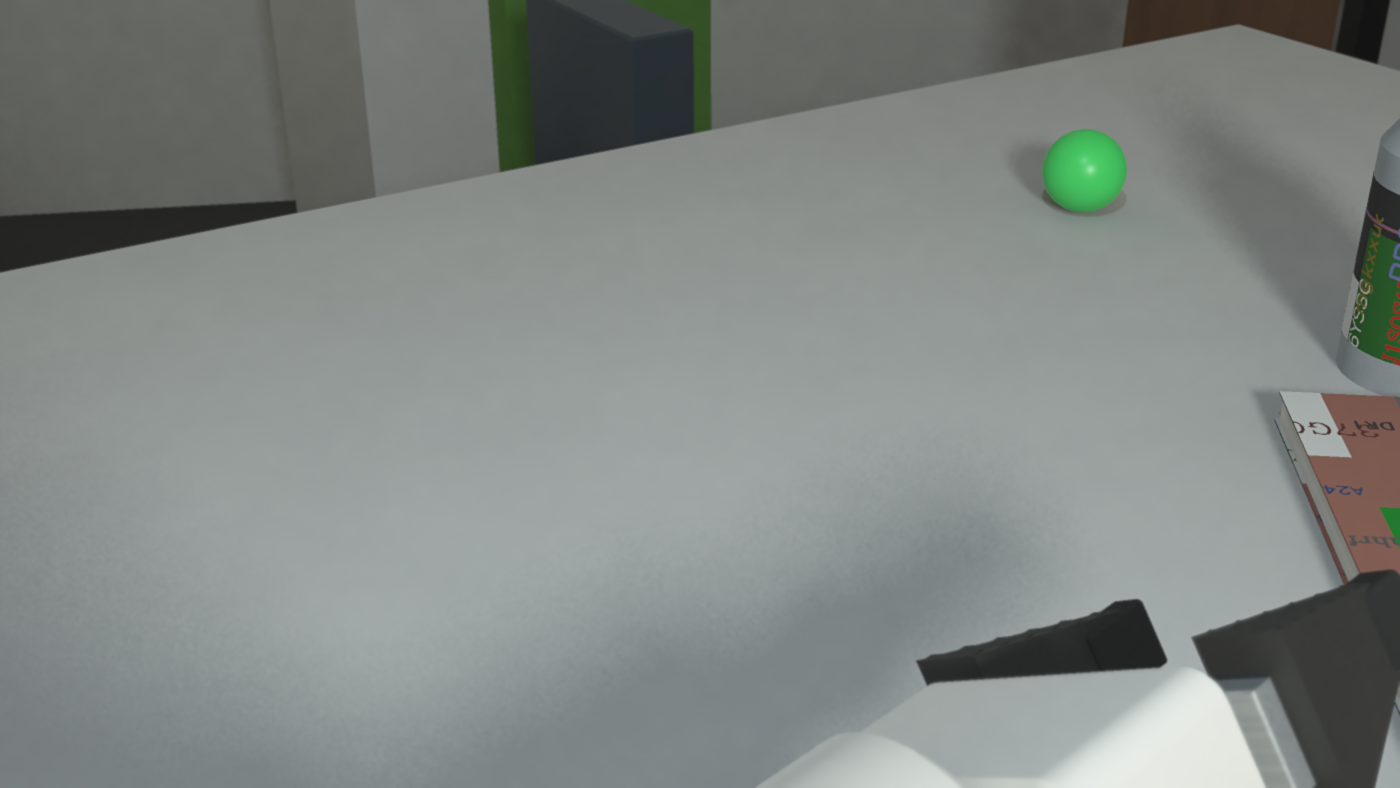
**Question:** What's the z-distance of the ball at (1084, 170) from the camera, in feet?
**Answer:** 2.6 feet.

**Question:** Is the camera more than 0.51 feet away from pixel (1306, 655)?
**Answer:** yes

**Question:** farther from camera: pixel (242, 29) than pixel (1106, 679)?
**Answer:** yes

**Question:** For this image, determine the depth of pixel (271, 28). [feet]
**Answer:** 10.4 feet.

